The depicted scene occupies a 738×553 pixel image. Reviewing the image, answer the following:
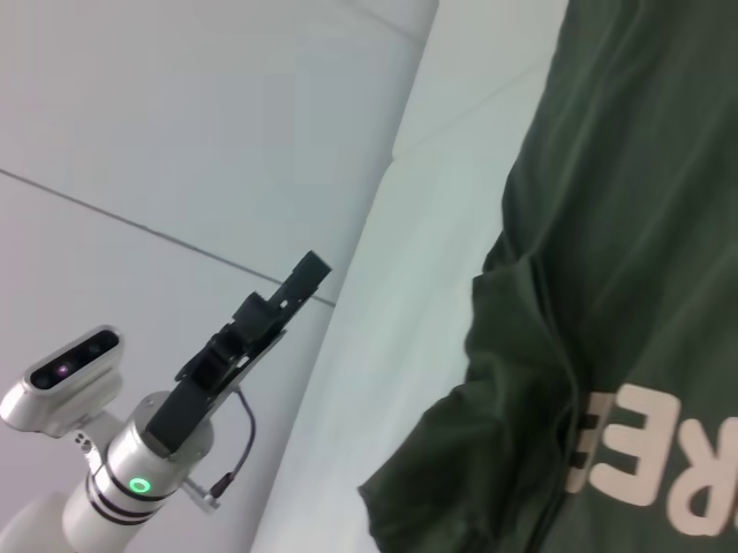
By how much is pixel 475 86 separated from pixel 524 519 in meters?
0.478

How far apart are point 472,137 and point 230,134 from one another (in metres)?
0.377

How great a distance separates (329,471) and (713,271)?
47.1cm

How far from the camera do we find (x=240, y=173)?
926 millimetres

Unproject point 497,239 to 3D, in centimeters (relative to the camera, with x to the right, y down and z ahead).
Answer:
(9.7, -3.3, 55.5)

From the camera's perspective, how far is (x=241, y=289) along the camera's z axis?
916 millimetres

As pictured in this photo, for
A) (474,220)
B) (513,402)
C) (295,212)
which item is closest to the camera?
(513,402)

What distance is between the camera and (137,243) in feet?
2.892

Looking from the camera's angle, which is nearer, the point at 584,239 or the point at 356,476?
the point at 584,239

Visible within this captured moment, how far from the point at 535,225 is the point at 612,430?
0.587 feet

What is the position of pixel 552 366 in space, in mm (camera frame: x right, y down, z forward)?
(97, 47, 383)

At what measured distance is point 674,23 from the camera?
431 millimetres

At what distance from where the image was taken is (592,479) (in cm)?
34.9

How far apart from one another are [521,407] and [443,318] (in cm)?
21.5

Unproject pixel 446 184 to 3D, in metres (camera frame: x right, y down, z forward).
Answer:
(0.072, -0.096, 0.701)

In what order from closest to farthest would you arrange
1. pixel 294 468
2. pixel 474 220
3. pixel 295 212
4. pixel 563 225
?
pixel 563 225 < pixel 474 220 < pixel 294 468 < pixel 295 212

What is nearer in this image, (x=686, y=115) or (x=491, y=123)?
(x=686, y=115)

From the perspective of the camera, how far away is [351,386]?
74.0 cm

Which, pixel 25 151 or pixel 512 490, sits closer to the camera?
pixel 512 490

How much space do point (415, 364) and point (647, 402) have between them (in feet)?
0.948

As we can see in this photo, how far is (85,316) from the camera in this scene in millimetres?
858

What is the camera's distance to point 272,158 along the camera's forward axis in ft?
3.086

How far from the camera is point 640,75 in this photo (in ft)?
1.447
